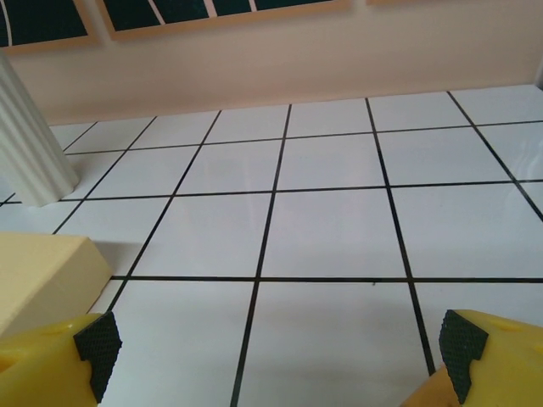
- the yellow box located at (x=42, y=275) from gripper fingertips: 18 cm
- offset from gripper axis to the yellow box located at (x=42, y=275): 14 cm left, 6 cm down
